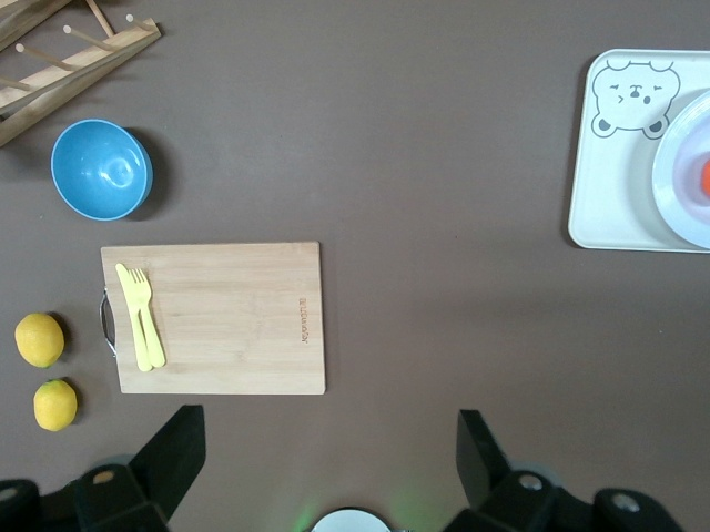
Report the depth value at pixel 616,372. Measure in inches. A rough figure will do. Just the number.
26

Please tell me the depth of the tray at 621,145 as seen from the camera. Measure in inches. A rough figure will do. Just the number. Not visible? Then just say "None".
23

